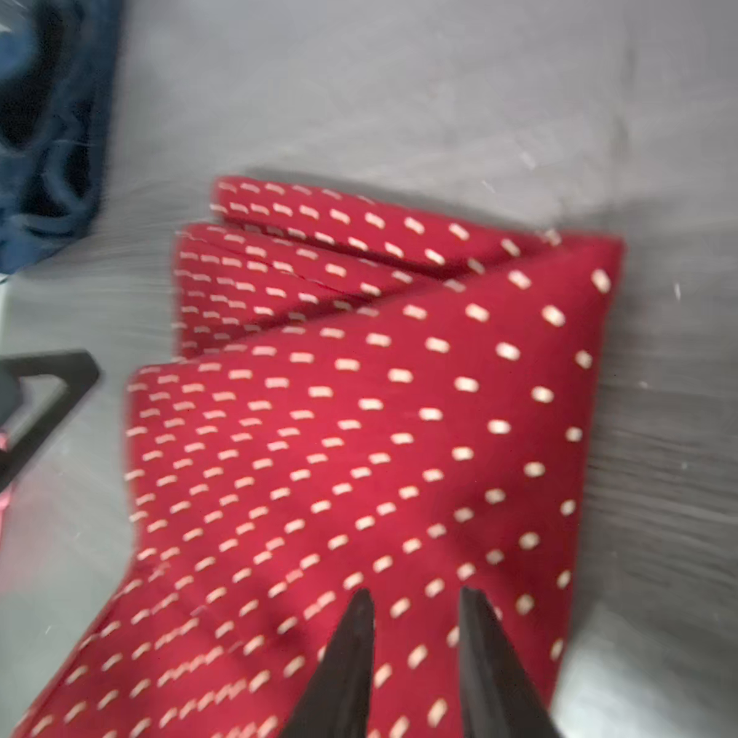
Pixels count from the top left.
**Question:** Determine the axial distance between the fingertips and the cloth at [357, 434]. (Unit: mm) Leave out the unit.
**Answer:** 56

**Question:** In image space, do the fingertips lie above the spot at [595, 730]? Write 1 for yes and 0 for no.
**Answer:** 1

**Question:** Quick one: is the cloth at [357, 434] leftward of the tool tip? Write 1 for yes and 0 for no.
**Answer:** 1

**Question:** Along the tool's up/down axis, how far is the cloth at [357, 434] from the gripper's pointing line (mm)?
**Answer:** up: 6

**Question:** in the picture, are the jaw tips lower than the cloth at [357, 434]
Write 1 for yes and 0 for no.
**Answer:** 1

